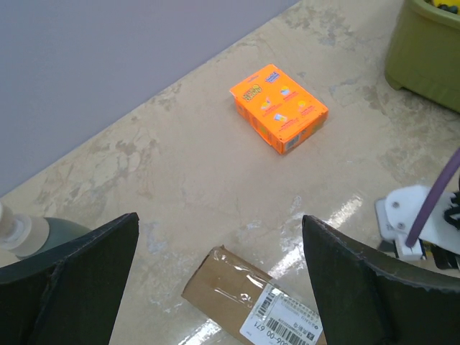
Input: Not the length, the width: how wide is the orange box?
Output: 11.2 cm
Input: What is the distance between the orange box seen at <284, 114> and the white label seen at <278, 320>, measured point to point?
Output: 31.3 cm
